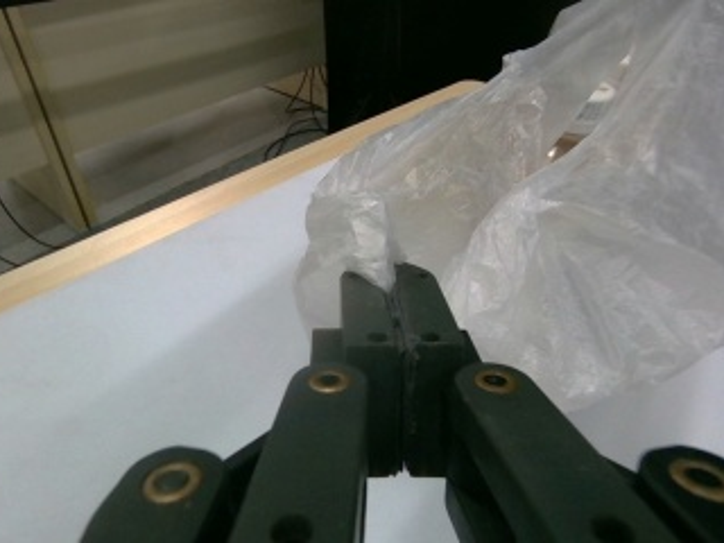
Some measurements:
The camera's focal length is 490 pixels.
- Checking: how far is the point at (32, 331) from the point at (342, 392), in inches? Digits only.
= 12.7
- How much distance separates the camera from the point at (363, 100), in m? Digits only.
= 1.583
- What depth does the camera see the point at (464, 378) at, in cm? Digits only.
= 7.3
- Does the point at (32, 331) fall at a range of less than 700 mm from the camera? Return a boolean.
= True
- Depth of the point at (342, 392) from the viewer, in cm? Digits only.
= 7.0
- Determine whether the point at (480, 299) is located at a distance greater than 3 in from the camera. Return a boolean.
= True
